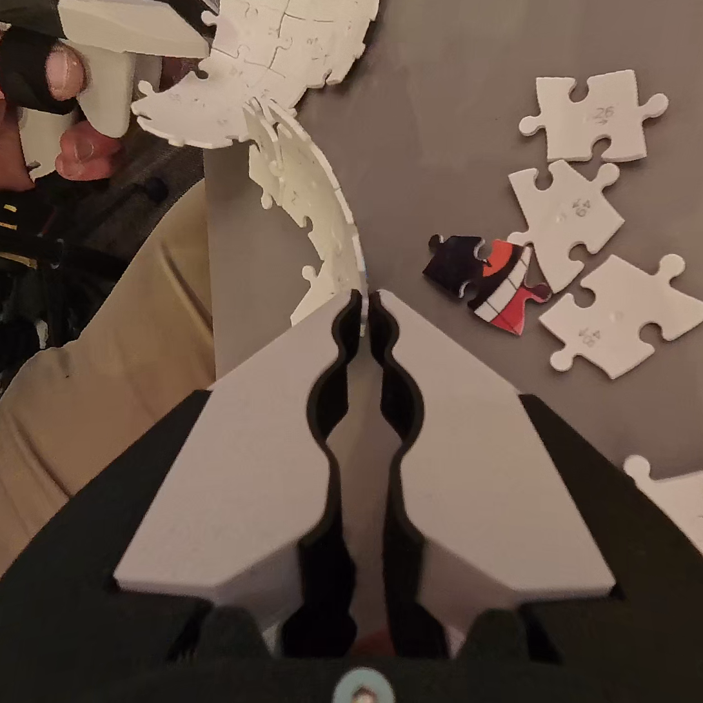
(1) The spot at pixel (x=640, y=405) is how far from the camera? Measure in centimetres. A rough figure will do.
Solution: 13
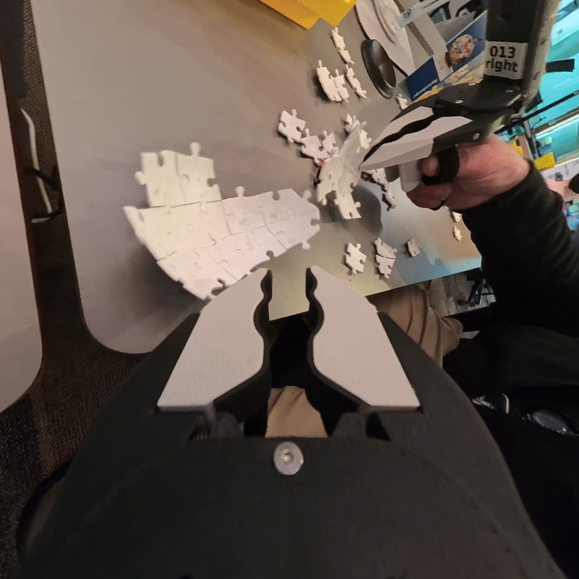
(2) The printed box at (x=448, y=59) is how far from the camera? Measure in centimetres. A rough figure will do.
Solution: 43
